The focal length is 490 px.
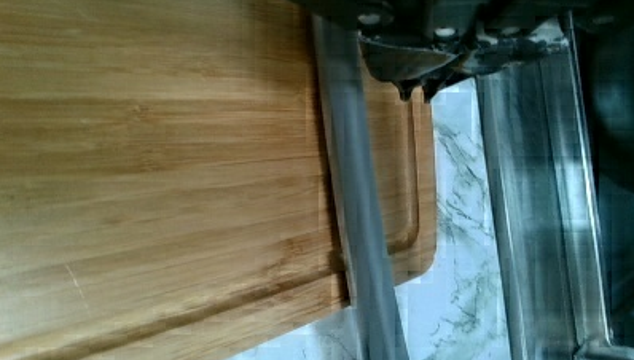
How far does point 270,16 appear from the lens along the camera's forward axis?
185mm

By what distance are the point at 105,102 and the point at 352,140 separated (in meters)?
0.087

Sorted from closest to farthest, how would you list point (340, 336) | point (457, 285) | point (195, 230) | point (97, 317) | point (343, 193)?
1. point (97, 317)
2. point (195, 230)
3. point (343, 193)
4. point (340, 336)
5. point (457, 285)

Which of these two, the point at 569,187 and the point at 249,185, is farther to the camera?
the point at 569,187

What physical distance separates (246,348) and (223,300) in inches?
0.73

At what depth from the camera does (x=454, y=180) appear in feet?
0.967

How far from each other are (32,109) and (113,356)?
0.231 feet

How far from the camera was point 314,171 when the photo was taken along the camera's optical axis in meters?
0.194

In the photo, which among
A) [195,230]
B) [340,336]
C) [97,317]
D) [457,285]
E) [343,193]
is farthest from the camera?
[457,285]

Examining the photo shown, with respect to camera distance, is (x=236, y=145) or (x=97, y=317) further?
(x=236, y=145)

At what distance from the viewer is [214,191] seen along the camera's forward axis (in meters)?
0.164

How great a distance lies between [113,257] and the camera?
142 millimetres

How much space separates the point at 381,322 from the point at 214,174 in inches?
3.34

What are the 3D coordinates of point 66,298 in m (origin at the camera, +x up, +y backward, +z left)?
(-0.031, -0.133, 0.066)

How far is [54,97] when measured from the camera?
5.30 inches

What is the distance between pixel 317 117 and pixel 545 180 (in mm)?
192

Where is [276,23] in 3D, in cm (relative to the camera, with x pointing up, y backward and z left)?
(6.0, -18.7, 1.5)

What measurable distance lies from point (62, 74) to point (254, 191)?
6.9 cm

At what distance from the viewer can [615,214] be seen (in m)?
0.373

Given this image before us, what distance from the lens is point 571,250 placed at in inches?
12.17

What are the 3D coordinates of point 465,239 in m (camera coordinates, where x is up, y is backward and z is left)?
(-0.036, -0.297, -0.091)

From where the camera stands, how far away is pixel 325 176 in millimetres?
197

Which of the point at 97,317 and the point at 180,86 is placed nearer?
the point at 97,317
